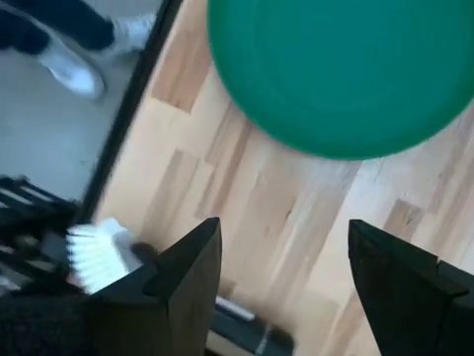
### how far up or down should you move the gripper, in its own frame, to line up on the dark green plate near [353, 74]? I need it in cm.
4.3 cm up

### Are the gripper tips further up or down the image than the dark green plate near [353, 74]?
down

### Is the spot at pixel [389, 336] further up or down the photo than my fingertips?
down

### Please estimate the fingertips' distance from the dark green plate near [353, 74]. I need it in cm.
approximately 23.8 cm

